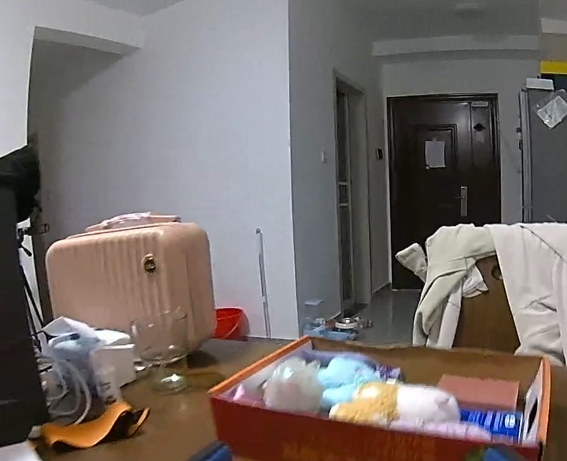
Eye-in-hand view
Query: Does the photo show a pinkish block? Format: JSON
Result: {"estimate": true}
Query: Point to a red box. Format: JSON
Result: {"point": [376, 455]}
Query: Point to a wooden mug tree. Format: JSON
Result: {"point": null}
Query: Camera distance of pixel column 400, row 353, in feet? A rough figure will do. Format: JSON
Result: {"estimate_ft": 2}
